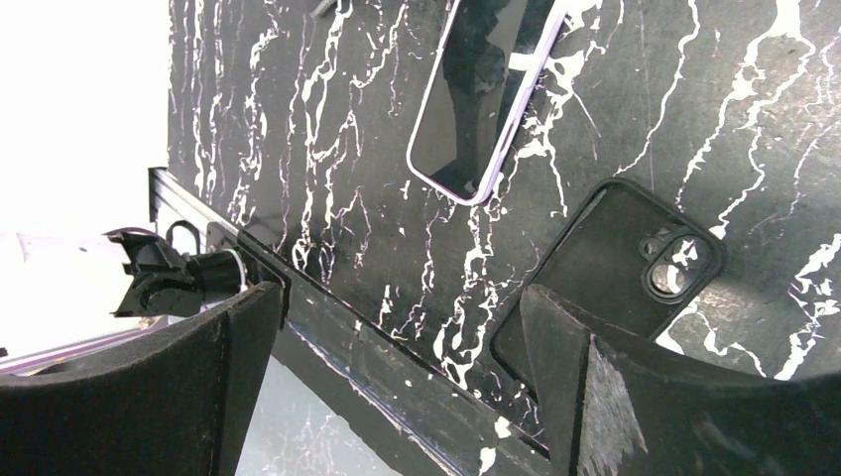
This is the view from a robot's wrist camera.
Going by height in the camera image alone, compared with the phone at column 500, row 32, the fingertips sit lower.
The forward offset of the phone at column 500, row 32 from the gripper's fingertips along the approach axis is 18.8 cm.
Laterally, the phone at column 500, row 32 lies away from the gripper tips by 5.9 cm to the right.
